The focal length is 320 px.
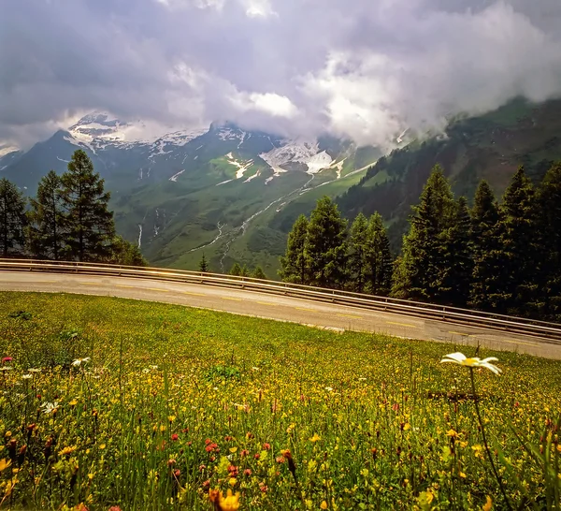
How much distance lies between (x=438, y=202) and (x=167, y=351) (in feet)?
120

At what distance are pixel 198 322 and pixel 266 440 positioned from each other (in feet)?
51.8

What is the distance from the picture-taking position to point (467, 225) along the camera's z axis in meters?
38.2

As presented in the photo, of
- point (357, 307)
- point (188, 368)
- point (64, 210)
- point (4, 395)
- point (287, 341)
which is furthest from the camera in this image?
point (64, 210)

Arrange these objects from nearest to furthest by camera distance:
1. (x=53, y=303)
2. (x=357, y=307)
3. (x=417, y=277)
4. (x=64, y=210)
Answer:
(x=53, y=303) < (x=357, y=307) < (x=417, y=277) < (x=64, y=210)

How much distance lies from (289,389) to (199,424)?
2827mm

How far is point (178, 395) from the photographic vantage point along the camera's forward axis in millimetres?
5082

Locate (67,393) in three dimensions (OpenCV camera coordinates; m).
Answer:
(-2.73, 1.77, 4.10)

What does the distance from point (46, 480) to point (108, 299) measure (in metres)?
24.0

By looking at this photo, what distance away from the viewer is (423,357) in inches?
551

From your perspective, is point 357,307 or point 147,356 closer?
point 147,356

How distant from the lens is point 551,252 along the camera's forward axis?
32.2m

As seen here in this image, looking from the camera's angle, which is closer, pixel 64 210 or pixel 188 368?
pixel 188 368

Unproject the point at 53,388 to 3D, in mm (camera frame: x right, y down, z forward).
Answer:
(-3032, 1782, 4273)

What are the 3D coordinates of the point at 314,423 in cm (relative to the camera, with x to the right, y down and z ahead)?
(43, 211, 402)

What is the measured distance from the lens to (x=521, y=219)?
3306cm

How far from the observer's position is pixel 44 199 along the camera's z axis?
4381 centimetres

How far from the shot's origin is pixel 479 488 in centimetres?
254

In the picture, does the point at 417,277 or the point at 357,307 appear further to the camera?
the point at 417,277

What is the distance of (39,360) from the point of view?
7.19 m

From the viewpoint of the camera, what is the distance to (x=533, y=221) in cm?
3278

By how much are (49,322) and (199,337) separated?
6404mm

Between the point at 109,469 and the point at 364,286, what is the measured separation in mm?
56008
